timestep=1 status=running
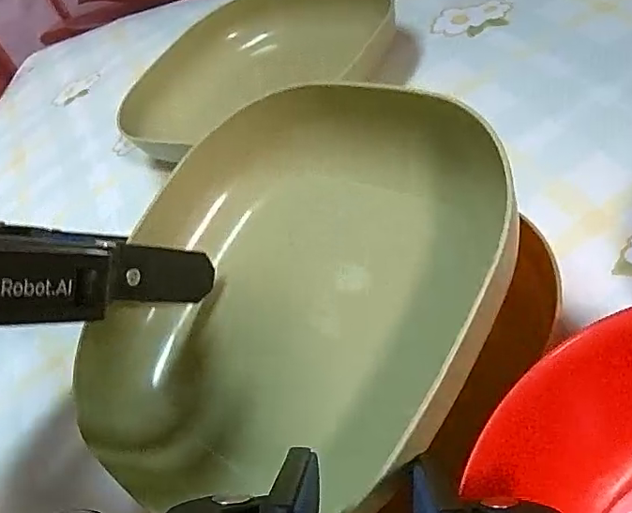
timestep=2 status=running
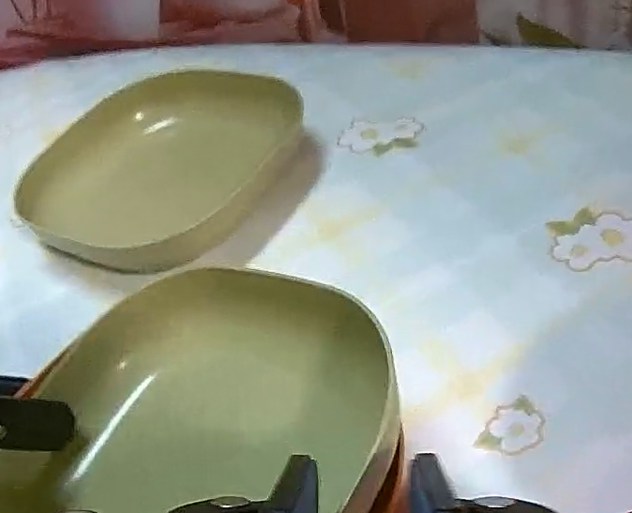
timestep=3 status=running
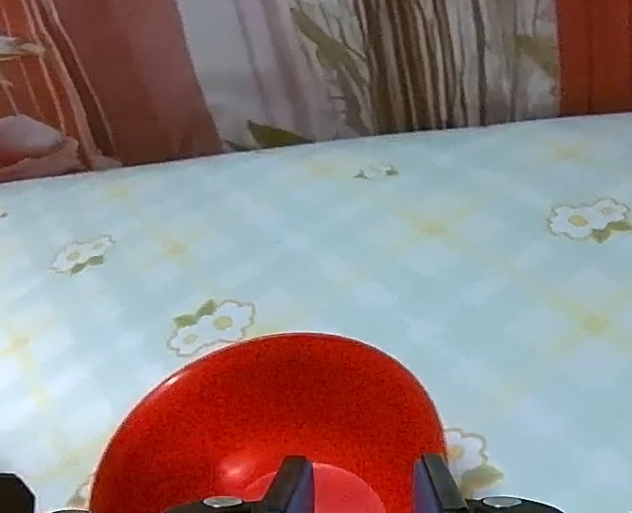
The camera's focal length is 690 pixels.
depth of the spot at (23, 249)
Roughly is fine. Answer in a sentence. The estimated depth of the spot at (23, 249) from the camera is 47 centimeters.
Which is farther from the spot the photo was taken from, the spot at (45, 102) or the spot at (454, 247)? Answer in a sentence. Between the spot at (45, 102) and the spot at (454, 247), the more distant from the lens is the spot at (45, 102).
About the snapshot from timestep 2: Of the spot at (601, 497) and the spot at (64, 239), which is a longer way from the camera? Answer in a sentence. Ranking the spot at (601, 497) and the spot at (64, 239) by depth, the farther comes out as the spot at (64, 239).
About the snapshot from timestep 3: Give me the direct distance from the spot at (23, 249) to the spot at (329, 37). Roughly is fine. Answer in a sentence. As the crow flies, the spot at (23, 249) to the spot at (329, 37) is 27 centimeters.
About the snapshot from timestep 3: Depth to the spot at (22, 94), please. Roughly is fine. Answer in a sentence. Judging by eye, the spot at (22, 94) is 61 centimeters from the camera.
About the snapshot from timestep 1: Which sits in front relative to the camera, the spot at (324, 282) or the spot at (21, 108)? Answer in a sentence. For the spot at (324, 282) versus the spot at (21, 108), closer to the camera is the spot at (324, 282).
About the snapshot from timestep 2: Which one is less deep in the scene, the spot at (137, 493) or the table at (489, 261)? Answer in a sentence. From the camera's viewpoint, the closer of the spot at (137, 493) and the table at (489, 261) is the spot at (137, 493).
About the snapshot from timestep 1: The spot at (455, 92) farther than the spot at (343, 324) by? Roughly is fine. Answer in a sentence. The additional distance from the camera to the spot at (455, 92), beyond the spot at (343, 324), is 14 centimeters.
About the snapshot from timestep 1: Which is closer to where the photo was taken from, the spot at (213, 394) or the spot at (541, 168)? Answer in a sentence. Of the spot at (213, 394) and the spot at (541, 168), the one in front from the camera's view is the spot at (213, 394).
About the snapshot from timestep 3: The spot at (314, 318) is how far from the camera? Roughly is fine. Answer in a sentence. The distance between the lens and the spot at (314, 318) is 34 centimeters.
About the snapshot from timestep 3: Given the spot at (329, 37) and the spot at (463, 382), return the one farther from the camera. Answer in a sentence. Given the spot at (329, 37) and the spot at (463, 382), the farther one from the lens is the spot at (329, 37).
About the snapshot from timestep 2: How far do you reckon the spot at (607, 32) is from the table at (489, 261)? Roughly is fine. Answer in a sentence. The table at (489, 261) lies at a distance from the spot at (607, 32) of about 28 centimeters.
